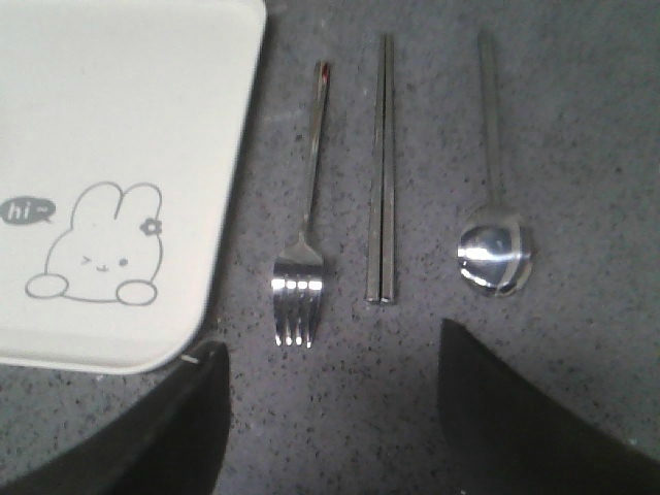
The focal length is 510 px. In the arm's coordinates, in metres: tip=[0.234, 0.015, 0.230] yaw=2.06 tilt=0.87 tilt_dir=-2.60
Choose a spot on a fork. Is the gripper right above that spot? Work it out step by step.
Fork: at (296, 283)
Spot straight below the gripper: (356, 443)
Error right in the image: about -0.026 m
Error up in the image: about 0.074 m
Image right, in the arm's axes = (cos(yaw), sin(yaw)) = (cos(2.06), sin(2.06)) = (-0.470, 0.883)
Image up, in the arm's axes = (-sin(yaw), cos(yaw)) = (-0.883, -0.470)
Move = error right * image right + error up * image up = -0.026 * (-0.470, 0.883) + 0.074 * (-0.883, -0.470) = (-0.053, -0.058) m
Target = tip + move = (0.234, 0.015) + (-0.053, -0.058) = (0.181, -0.043) m
Distance to move = sqrt((-0.053)^2 + (-0.058)^2) = 0.079 m
Lined up (within 0.02 m)? 0.079 >= 0.02, so no
